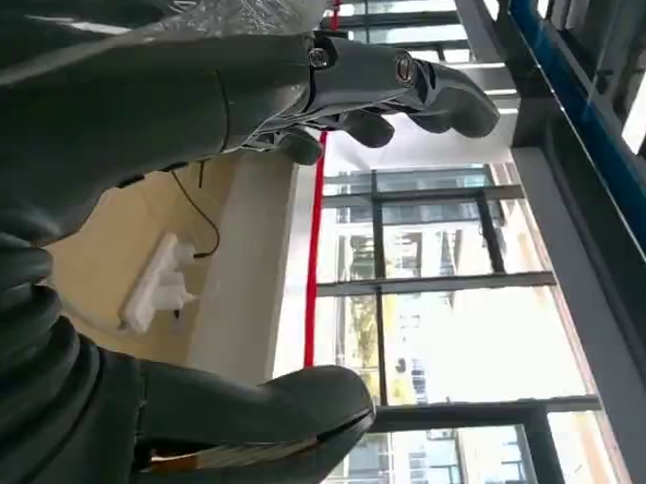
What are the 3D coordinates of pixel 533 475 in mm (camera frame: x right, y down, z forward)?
(1651, 1848, 3487)

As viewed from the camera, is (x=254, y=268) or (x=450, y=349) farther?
(x=450, y=349)

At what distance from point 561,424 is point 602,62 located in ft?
9.802

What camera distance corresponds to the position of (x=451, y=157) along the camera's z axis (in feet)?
16.973

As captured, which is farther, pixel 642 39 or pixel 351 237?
pixel 351 237

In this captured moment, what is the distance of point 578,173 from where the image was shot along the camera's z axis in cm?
435.3

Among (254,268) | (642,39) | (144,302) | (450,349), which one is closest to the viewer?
(144,302)

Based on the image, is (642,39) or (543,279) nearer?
(642,39)

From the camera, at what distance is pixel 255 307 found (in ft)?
3.539

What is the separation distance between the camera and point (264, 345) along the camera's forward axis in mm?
1014

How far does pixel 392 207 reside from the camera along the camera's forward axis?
5412mm

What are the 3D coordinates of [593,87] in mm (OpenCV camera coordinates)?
(1953, -1122, 3163)

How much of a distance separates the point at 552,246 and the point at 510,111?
1497 mm

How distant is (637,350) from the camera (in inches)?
132.51

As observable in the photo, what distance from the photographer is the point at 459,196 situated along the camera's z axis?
5.344 metres

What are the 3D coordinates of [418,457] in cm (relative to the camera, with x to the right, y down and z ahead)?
(78.5, 176.7, 374.8)

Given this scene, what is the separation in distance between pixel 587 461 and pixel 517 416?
0.616 meters

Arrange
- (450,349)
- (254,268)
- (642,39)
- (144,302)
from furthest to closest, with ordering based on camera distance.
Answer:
(450,349) → (642,39) → (254,268) → (144,302)

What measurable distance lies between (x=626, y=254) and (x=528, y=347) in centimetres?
120.1

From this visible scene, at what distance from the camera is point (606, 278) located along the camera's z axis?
3.751m

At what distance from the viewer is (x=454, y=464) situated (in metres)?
3.655

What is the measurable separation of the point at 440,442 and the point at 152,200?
3593mm

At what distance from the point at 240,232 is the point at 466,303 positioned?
374.7cm
